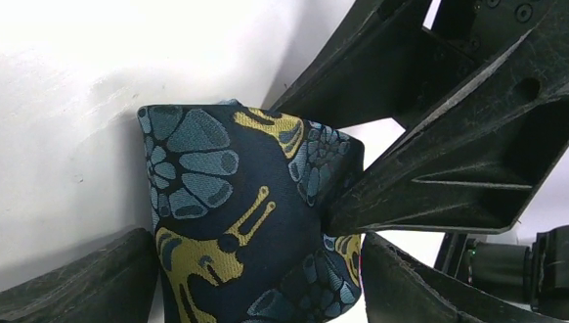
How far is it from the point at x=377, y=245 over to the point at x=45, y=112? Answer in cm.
About 10.7 centimetres.
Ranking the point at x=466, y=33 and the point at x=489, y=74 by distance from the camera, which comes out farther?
The point at x=466, y=33.
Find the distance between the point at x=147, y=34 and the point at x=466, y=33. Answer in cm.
About 13.7 centimetres.
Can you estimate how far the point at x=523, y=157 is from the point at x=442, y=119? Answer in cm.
About 4.0 centimetres.
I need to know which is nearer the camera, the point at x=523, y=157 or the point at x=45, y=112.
The point at x=45, y=112.
